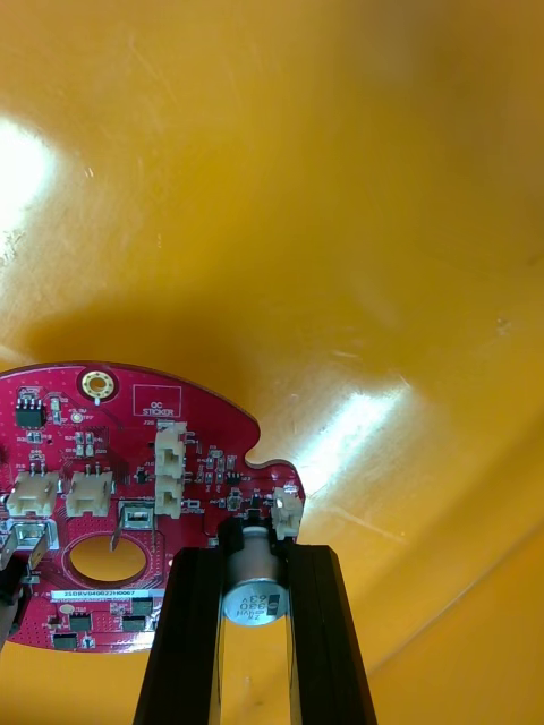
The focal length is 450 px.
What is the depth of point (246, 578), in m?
0.093
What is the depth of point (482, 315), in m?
0.121
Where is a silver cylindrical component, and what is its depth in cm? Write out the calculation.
Location: (255, 585)
Opposite edges: (227, 576), (285, 576)
Size in the image = 285 − 227 = 58 px
True size ≈ 1.2 cm
Distance from the camera = focal length × true size / size in the image = 450 × 1.2 / 58 = 9.3 cm
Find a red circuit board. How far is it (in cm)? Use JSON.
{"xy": [124, 432], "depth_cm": 9.8}
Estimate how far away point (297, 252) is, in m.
0.106
